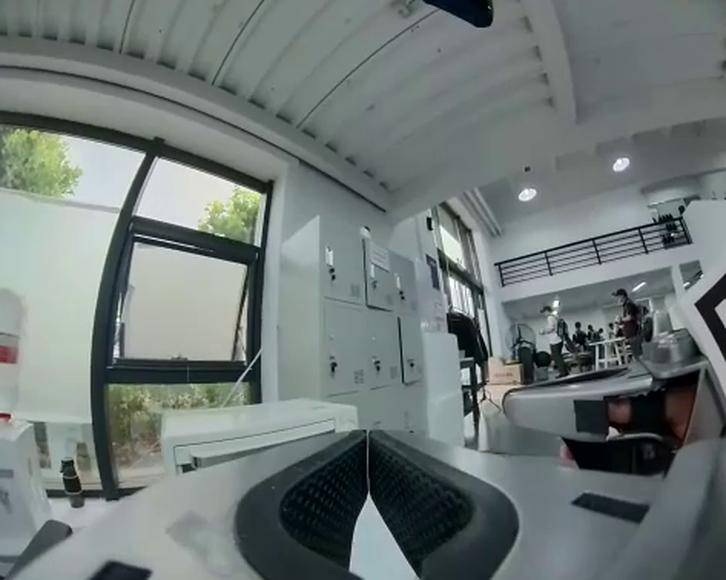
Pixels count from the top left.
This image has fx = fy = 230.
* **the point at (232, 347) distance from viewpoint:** 144 cm.
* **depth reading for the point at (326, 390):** 93 cm.
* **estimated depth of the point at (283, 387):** 114 cm.
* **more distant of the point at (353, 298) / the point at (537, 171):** The point at (537, 171).
